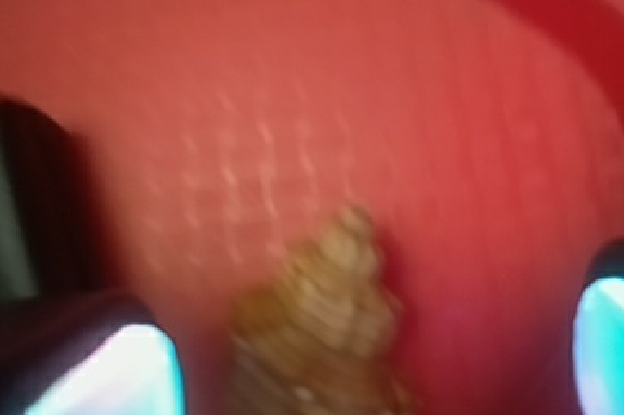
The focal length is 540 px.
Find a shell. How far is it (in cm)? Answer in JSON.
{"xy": [322, 371], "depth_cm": 9.7}
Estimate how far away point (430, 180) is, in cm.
11.4
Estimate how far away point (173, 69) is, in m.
0.122
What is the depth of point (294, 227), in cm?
11.2
